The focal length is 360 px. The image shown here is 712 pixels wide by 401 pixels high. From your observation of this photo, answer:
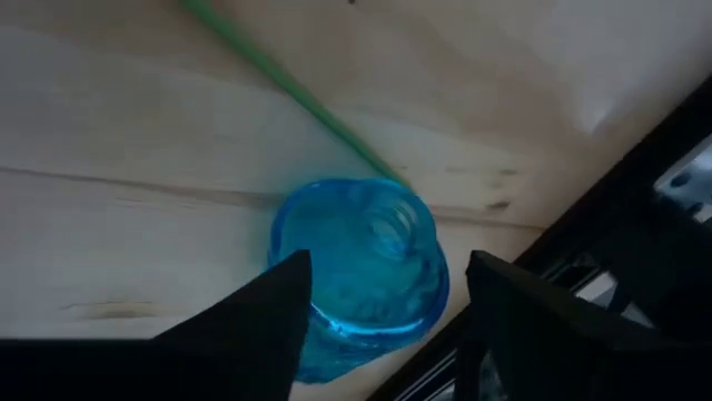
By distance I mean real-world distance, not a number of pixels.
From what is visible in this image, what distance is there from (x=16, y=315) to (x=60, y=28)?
141mm

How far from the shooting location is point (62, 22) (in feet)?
0.293

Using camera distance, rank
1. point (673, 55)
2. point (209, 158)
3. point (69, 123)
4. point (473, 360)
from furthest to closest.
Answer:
point (473, 360), point (673, 55), point (209, 158), point (69, 123)

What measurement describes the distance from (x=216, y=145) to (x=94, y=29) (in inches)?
1.80

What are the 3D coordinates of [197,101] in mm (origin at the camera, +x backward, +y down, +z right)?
(-113, -31, -51)

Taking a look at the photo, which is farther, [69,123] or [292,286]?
[69,123]

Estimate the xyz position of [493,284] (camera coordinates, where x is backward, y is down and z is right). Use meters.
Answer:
(-0.088, 0.020, 0.033)

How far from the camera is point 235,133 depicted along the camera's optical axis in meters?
0.124

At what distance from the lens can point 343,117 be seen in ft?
0.432

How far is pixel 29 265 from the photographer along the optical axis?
14.1 cm

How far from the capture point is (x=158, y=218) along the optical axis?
14.2 cm

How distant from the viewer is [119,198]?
131mm

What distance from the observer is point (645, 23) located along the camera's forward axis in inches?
5.45

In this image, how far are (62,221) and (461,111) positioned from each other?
0.156 metres

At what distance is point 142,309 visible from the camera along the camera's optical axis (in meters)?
0.181

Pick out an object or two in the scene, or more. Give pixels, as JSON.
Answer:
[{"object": "blue vase", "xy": [362, 262]}]

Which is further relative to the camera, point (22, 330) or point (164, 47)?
point (22, 330)

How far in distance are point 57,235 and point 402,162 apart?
137 millimetres
